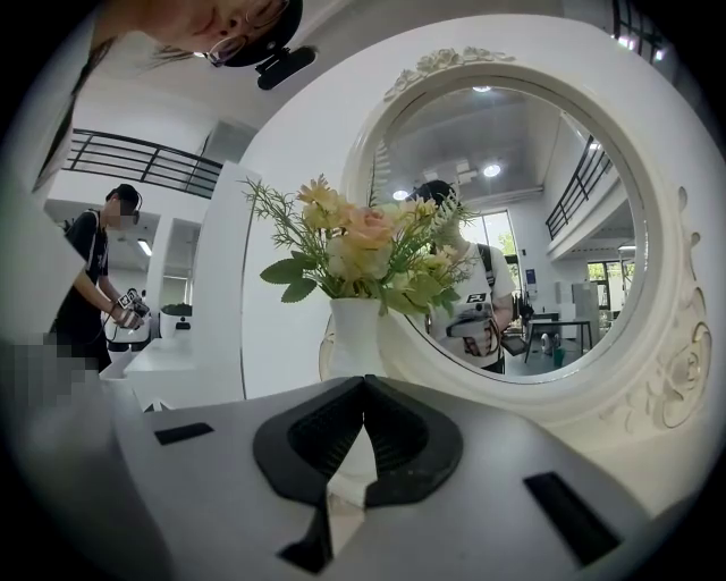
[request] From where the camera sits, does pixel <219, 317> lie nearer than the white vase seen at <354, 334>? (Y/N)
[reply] N
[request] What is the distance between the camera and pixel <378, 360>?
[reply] 0.173 metres
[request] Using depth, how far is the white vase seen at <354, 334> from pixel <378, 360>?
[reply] 0.039 metres
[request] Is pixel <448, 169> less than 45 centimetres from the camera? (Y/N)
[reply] Y
